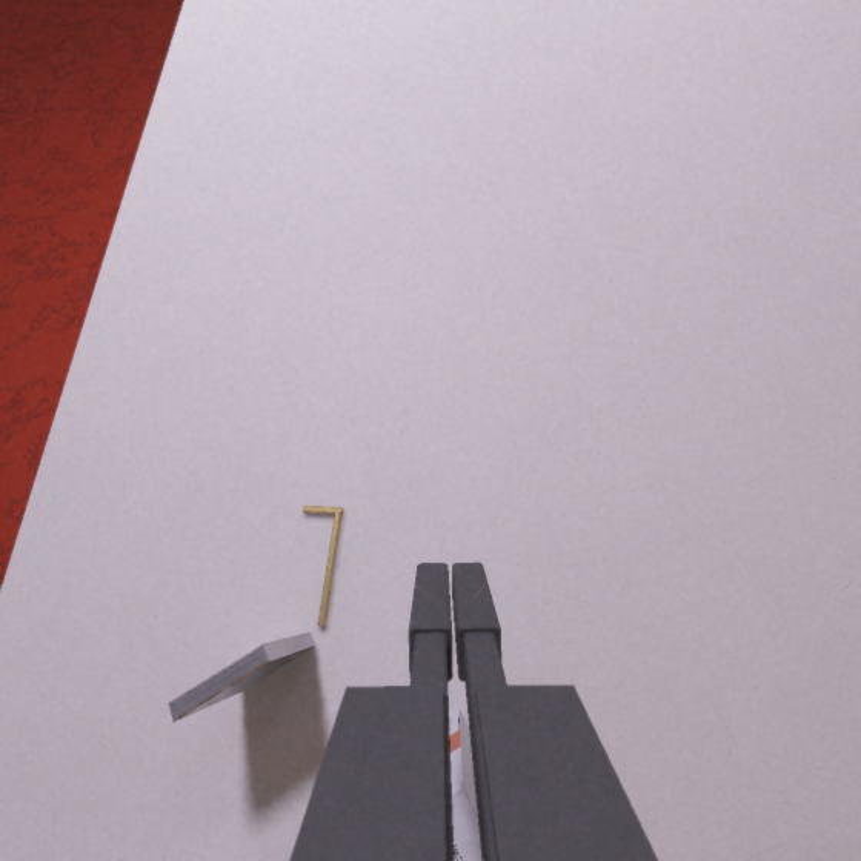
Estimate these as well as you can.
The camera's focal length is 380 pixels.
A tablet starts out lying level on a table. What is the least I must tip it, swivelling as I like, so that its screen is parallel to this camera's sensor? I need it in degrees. 24
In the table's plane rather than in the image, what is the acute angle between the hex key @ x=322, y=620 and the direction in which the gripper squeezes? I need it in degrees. 86
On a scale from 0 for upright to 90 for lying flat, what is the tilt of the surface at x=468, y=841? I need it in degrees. 90
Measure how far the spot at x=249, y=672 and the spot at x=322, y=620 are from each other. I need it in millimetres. 54
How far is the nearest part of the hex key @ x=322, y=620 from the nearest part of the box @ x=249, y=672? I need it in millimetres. 5
